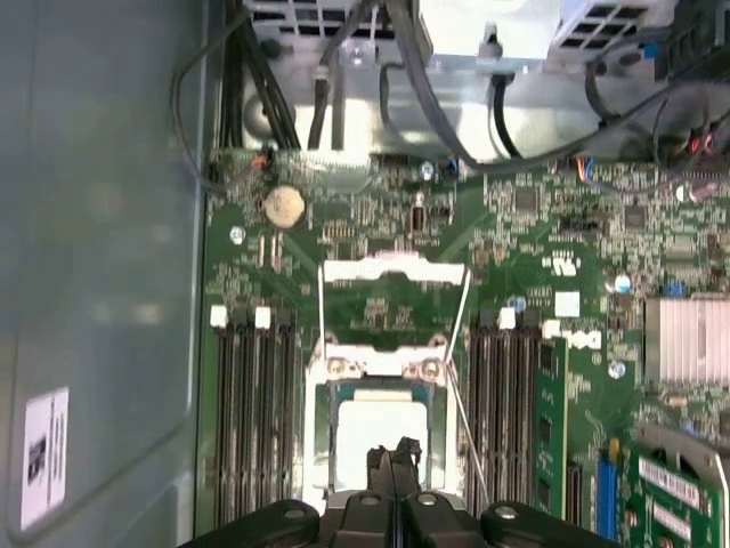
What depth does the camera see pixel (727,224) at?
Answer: Approx. 0.237 m.
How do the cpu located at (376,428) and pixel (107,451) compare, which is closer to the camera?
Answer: Pixel (107,451).
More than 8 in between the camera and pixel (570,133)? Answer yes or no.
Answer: Yes.
